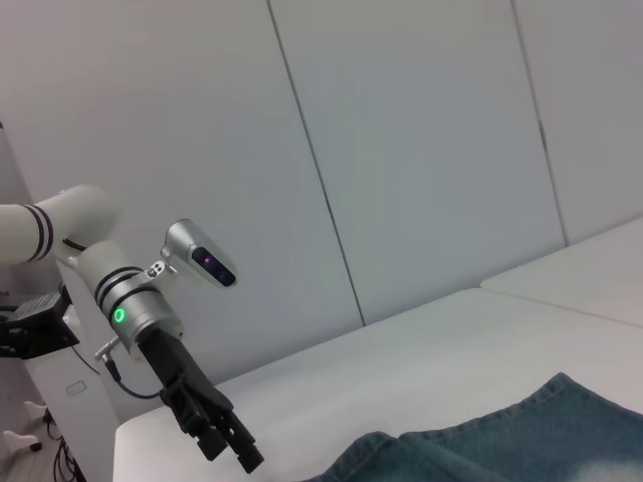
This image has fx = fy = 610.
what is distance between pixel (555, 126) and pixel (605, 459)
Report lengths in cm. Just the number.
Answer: 69.1
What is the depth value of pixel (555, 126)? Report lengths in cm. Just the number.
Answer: 101.9
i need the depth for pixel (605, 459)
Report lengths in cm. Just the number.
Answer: 45.1
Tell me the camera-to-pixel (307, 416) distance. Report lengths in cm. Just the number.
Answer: 68.2
